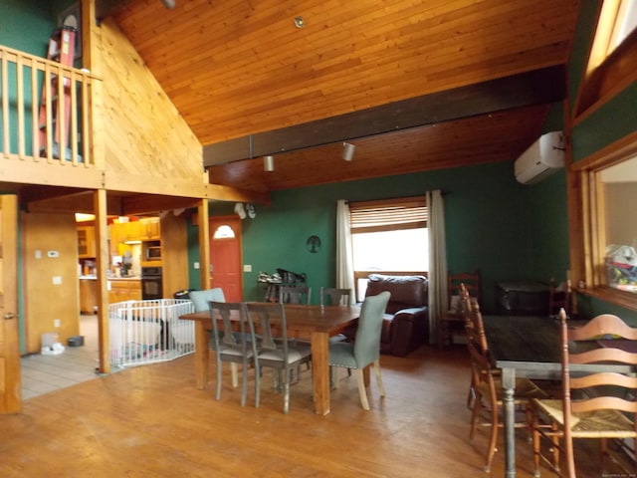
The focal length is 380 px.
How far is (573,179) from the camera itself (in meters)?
3.36

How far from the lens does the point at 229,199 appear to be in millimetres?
6000

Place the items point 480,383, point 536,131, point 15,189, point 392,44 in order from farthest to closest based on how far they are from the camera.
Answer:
point 15,189 > point 536,131 > point 392,44 > point 480,383

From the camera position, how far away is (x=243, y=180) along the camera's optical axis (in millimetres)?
6562

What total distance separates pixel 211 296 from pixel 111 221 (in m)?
5.84

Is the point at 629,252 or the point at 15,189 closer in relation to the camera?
the point at 629,252

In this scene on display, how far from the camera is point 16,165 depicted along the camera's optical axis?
3.68m

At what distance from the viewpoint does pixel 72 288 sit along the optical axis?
5.98 metres

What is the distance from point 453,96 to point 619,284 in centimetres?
217

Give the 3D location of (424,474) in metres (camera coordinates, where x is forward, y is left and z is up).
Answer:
(2.30, -0.63, -1.41)

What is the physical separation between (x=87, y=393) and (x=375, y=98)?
166 inches

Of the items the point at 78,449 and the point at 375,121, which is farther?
the point at 375,121

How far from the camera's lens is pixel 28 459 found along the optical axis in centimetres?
261

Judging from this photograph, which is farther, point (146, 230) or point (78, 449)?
point (146, 230)

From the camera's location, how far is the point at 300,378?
13.4 feet

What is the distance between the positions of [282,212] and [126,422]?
169 inches

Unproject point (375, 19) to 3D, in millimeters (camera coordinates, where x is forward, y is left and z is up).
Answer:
(3471, -517, 1982)

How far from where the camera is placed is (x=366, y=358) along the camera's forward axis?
10.9 ft

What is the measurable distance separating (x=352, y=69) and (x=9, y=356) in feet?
13.6

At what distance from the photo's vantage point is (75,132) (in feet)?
13.4

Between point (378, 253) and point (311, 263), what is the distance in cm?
120

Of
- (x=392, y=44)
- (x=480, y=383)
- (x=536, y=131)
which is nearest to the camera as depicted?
(x=480, y=383)

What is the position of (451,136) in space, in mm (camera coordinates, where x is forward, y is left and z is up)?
(4688, -1621, 1244)
